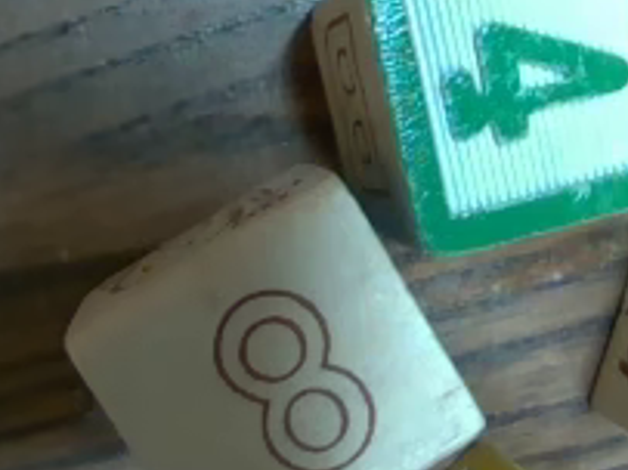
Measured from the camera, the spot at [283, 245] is 9.3 centimeters away.
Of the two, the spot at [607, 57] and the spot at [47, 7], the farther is the spot at [47, 7].
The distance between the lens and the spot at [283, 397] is 9.4 centimeters.
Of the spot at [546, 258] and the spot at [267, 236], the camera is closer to the spot at [267, 236].
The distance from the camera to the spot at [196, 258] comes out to 9.2 centimeters.
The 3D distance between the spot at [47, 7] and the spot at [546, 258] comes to 6.9 centimeters.
